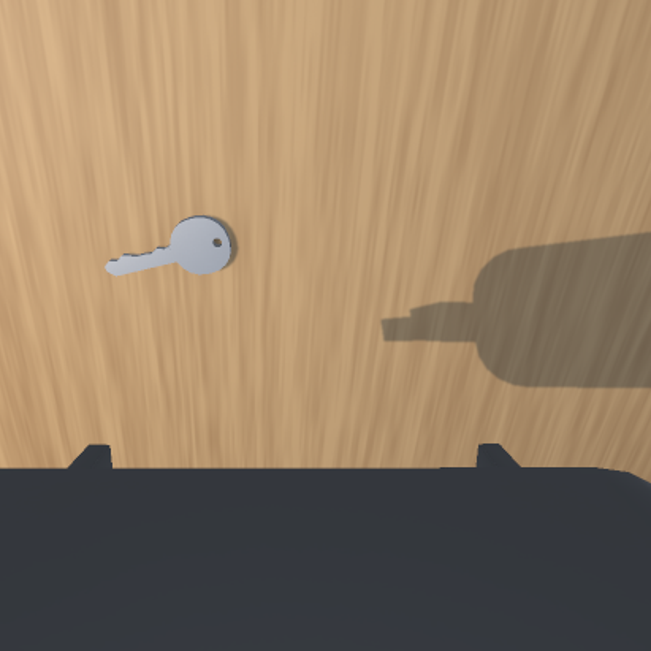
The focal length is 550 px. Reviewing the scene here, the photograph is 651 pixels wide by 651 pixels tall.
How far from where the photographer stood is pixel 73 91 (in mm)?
205

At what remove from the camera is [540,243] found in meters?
0.242

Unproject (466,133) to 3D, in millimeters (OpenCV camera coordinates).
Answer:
(54, -74, 219)

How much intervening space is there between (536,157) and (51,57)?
0.620ft

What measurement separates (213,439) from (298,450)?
0.046 meters

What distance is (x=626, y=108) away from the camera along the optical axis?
0.217 meters

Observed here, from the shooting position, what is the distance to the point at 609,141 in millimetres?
223

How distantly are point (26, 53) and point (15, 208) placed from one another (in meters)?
0.061

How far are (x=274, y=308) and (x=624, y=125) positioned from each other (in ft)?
0.519

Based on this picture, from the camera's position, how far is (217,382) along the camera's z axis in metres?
0.270

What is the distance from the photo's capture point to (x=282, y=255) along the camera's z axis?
0.787 feet

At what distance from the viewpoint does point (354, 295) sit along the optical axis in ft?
0.821

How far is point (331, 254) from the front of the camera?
0.240 m

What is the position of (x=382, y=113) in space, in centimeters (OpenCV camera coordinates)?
(2.1, -8.1, 21.4)
